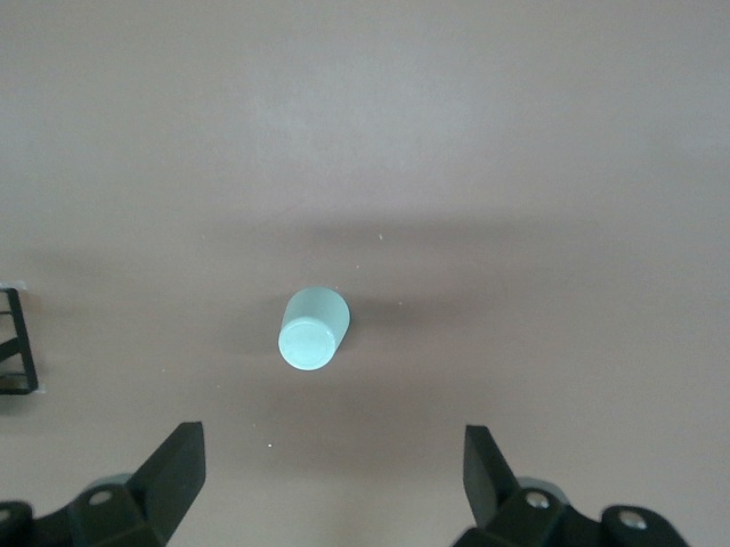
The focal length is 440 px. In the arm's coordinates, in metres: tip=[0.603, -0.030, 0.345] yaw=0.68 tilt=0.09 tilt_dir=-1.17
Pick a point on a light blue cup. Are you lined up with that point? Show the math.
Light blue cup: pixel (315, 324)
Where the gripper would land: (362, 268)
Offset right in the picture ≈ -0.043 m
Offset up in the picture ≈ -0.039 m
Picture right, in the arm's axes = (cos(yaw), sin(yaw)) = (cos(0.68), sin(0.68)) = (0.778, 0.629)
Picture up, in the arm's axes = (-sin(yaw), cos(yaw)) = (-0.629, 0.778)
Move = offset right × picture right + offset up × picture up = -0.043 × (0.778, 0.629) + (-0.039) × (-0.629, 0.778) = (-0.009, -0.057) m
Goal = tip + move = (0.603, -0.030) + (-0.009, -0.057) = (0.594, -0.087) m
Length of the move = √((-0.009)² + (-0.057)²) = 0.058 m
Lined up (within 0.02 m)? 0.058 ≥ 0.02, so no
